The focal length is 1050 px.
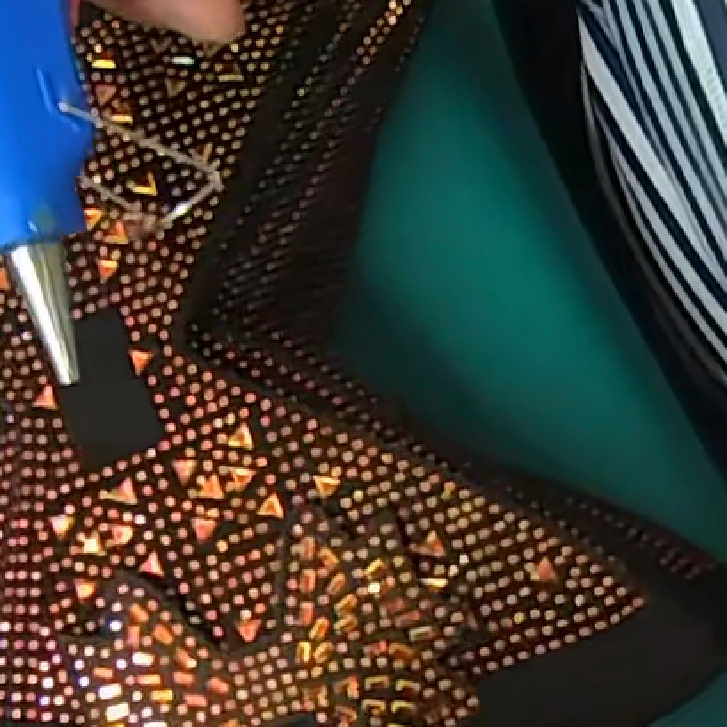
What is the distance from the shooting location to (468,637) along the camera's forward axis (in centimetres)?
21.8

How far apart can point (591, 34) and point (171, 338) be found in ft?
0.652

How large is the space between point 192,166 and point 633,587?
131mm

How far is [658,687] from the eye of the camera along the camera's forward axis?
23.2 cm

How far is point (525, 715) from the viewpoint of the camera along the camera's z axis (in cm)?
23.1

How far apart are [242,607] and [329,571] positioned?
0.066 ft

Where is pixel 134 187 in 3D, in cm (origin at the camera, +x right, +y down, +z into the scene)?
(-5.2, -4.0, 23.2)

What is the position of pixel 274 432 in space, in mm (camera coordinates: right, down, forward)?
(-19, 14, 221)

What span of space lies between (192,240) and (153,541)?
6.5 cm

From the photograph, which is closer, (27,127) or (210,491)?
(27,127)

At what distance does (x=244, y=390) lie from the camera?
0.729 feet

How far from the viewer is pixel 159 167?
0.233 metres

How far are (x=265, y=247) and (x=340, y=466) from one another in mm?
59

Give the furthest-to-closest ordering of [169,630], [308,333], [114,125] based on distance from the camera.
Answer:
[308,333]
[114,125]
[169,630]

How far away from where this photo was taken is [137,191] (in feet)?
0.760

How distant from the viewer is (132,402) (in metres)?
0.224

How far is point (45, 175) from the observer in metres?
0.176

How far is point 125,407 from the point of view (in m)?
0.223

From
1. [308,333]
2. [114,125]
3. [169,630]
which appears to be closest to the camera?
[169,630]

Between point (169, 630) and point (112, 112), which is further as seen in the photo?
point (112, 112)

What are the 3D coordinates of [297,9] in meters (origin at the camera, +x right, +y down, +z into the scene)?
(-0.016, -0.084, 0.244)

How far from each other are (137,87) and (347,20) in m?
0.053

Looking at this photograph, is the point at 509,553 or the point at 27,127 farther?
the point at 509,553
